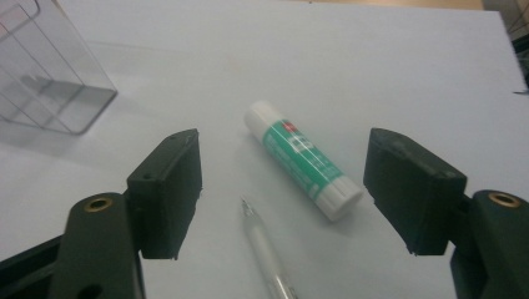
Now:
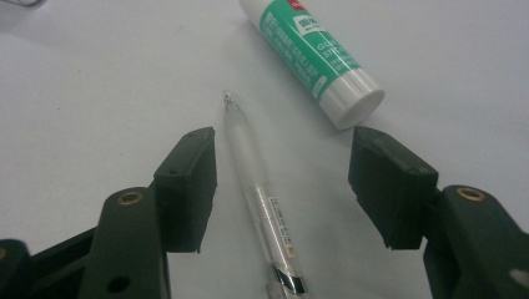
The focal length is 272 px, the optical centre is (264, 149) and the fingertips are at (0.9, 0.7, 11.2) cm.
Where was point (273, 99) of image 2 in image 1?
[279, 199]
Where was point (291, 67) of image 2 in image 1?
[290, 174]
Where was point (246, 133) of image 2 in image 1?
[262, 233]
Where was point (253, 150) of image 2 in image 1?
[270, 246]
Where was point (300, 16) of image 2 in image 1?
[293, 137]
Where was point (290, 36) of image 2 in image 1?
[287, 153]
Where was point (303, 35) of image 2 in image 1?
[297, 152]
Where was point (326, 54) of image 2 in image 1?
[316, 167]
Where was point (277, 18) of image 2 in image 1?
[276, 139]
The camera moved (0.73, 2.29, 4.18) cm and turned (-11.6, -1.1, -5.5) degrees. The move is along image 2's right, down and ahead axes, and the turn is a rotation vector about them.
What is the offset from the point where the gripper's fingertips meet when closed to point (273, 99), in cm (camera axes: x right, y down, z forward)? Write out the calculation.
Match in image 1: (279, 199)
Lens distortion: small
Without the rotation = (279, 199) rotated by (11.6, 1.1, 5.5) degrees = (282, 145)
Shift in y = 145 - 99 = 46 px
Pixels from centre = 145 - 149 = -4 px
Depth = (focal length · move down - pixels from centre · move ahead) / shift = (272 · 2.29 - (-4) · 4.18) / 46 = (622.88 - (-16.72)) / 46 = 639.6 / 46 = 13.9 cm
Right of the camera = (x - centre x) · depth / focal length = (273 - 264) · 13.9 / 272 = 0.5 cm
Down from the camera = (y - centre y) · depth / focal length = (99 - 149) · 13.9 / 272 = -2.6 cm
Offset = (right, down, depth) - fingertips = (0.5, -2.6, 13.9) - (0.9, 0.7, 11.2) = (-0.4, -3.3, 2.7) cm
Between the fingers? no
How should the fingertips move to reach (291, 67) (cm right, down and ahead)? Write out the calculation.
Match in image 1: (290, 174)
Lens distortion: small
Without the rotation = (290, 174) rotated by (11.6, 1.1, 5.5) degrees = (295, 121)
Shift in y = 121 - 67 = 54 px
Pixels from centre = 121 - 149 = -28 px
Depth = (focal length · move down - pixels from centre · move ahead) / shift = (272 · 2.29 - (-28) · 4.18) / 54 = (622.88 - (-117.04)) / 54 = 739.92 / 54 = 13.7 cm
Right of the camera = (x - centre x) · depth / focal length = (291 - 264) · 13.7 / 272 = 1.4 cm
Down from the camera = (y - centre y) · depth / focal length = (67 - 149) · 13.7 / 272 = -4.1 cm
Offset = (right, down, depth) - fingertips = (1.4, -4.1, 13.7) - (0.9, 0.7, 11.2) = (0.5, -4.8, 2.5) cm
Between the fingers? no
